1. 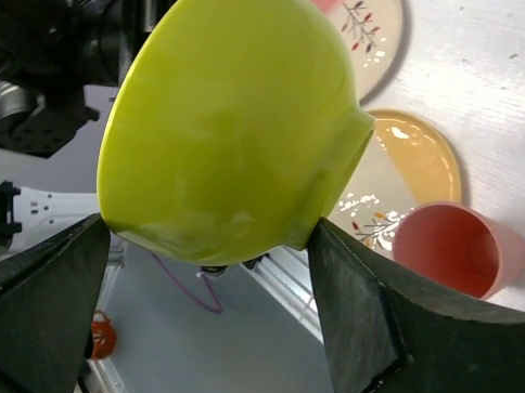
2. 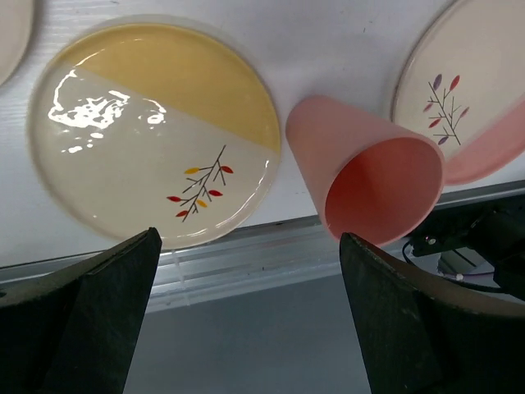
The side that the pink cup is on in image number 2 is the right.
